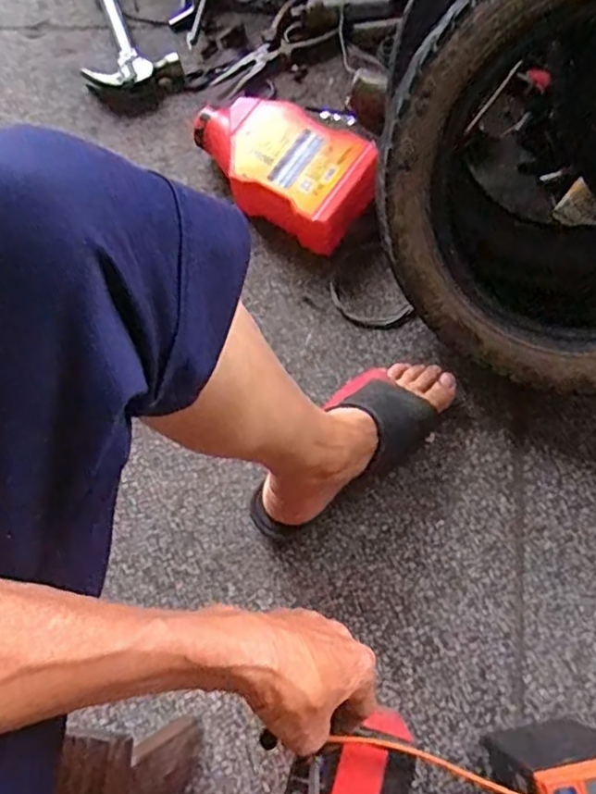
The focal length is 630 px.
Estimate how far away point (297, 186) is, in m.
0.676
